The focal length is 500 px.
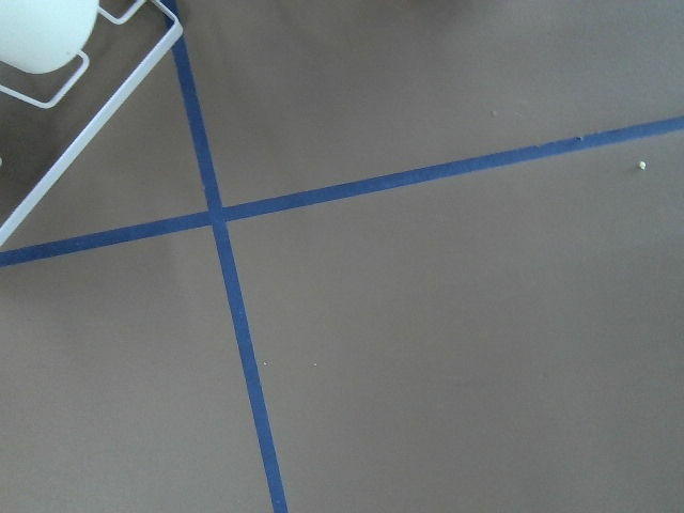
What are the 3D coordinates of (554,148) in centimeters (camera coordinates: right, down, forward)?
(16.6, -8.7, 38.9)

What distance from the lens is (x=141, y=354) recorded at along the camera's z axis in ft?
1.223

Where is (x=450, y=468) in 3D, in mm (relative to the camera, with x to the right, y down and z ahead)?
(85, 164, 390)

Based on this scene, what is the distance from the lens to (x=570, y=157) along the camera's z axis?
1.280 feet

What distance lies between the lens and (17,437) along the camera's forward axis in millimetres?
368

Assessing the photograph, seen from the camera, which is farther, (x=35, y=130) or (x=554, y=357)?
(x=554, y=357)

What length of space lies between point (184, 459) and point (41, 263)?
180 millimetres

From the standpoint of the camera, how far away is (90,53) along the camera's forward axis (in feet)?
1.186

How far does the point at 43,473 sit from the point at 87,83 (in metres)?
0.292

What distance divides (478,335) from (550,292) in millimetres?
67

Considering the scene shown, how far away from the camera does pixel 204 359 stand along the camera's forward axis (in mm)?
376

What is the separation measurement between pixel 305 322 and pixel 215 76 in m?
0.196

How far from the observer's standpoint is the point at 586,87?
39.0cm

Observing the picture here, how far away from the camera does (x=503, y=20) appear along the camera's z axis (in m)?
0.385

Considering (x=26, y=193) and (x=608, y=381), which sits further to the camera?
(x=608, y=381)

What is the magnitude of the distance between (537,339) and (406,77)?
22.8cm

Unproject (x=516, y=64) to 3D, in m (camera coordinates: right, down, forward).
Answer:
(0.136, -0.152, 0.387)

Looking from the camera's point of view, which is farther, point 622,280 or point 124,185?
point 622,280

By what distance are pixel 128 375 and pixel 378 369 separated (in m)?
0.189

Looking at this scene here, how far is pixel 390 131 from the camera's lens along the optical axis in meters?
0.381

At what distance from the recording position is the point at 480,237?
38.7cm
